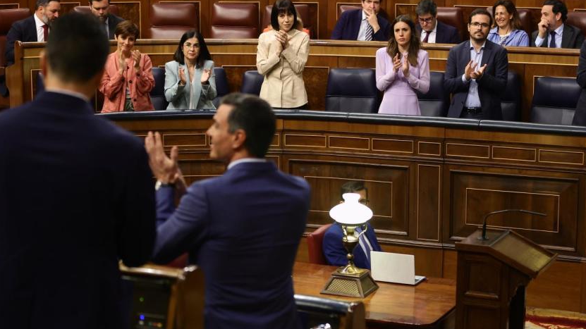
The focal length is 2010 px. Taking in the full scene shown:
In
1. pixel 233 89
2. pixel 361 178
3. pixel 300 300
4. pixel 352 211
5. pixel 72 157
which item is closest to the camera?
pixel 72 157

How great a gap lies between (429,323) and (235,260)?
115 inches

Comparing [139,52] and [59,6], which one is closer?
[139,52]

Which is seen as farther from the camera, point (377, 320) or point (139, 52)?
point (139, 52)

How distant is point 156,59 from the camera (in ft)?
46.4

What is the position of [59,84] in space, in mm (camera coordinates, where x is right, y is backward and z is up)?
(-423, -3642, 144)

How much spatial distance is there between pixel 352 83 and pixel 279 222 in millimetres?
8663

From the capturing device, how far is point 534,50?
13028mm

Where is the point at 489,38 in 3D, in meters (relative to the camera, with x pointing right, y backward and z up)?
(1.40, -14.37, 0.90)

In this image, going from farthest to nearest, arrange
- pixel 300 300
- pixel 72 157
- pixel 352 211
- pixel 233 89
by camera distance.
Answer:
pixel 233 89 → pixel 352 211 → pixel 300 300 → pixel 72 157

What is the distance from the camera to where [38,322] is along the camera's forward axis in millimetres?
3593

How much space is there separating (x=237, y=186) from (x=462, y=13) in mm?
10890

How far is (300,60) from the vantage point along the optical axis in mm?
12504

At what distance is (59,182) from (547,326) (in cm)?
703

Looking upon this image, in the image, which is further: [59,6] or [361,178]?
[59,6]

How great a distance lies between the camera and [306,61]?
42.5 feet

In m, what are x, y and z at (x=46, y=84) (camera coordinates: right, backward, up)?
(-0.45, -3.67, 0.15)

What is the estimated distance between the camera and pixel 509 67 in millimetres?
13248

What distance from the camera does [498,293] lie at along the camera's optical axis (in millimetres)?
7443

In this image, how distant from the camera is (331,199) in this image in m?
11.4

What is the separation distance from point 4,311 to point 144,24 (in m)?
13.2

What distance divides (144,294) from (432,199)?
6.68 m

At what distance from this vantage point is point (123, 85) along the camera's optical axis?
40.1 ft
